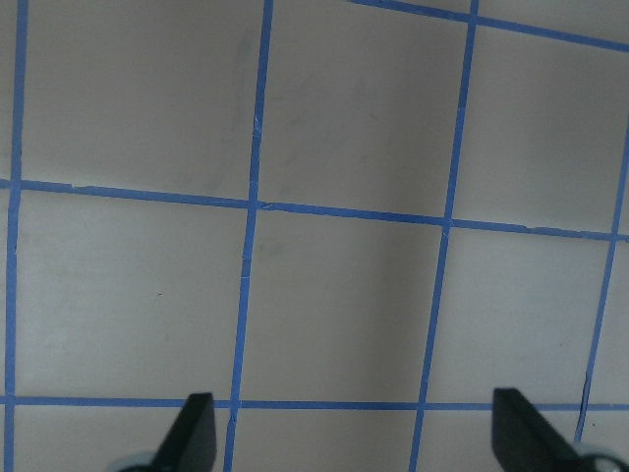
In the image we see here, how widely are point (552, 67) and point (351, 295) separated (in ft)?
1.205

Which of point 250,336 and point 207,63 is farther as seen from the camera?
point 250,336

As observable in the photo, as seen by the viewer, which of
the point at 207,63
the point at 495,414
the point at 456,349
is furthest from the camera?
the point at 456,349

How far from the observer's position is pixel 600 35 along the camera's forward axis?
556 millimetres

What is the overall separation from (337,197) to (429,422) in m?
0.314

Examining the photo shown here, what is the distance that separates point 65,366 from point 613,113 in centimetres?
71.9

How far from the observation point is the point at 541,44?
1.786 ft

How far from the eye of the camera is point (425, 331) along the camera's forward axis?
56.9cm

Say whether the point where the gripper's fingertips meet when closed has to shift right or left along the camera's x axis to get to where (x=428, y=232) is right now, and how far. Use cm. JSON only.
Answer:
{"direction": "right", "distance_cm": 12.4}

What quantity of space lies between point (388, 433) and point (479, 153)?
0.365 metres

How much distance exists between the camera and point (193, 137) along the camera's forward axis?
495 mm

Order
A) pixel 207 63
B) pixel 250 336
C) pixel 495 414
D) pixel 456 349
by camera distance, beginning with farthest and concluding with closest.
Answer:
pixel 456 349 → pixel 250 336 → pixel 207 63 → pixel 495 414

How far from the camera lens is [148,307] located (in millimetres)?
511

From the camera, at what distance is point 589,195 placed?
0.580 meters

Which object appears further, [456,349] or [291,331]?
[456,349]

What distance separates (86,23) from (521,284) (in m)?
0.580

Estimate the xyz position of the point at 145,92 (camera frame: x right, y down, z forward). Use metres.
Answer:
(-0.180, -0.151, 0.481)

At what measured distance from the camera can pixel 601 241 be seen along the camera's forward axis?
0.592 m

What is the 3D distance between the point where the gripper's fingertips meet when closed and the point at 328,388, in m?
0.418

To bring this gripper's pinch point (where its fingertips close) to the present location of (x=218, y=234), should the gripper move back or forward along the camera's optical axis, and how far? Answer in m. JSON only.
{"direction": "forward", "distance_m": 0.352}

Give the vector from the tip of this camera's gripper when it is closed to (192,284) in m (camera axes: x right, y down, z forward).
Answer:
(-0.152, -0.003, 0.355)

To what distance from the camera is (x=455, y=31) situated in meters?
0.526

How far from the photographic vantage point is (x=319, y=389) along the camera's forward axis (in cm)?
55.6

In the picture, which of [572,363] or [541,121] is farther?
[572,363]

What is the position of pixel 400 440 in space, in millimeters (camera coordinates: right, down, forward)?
(107, 260, 583)

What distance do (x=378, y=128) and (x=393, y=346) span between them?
0.264 m

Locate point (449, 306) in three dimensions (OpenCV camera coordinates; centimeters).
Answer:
(16.6, 8.8, 57.0)
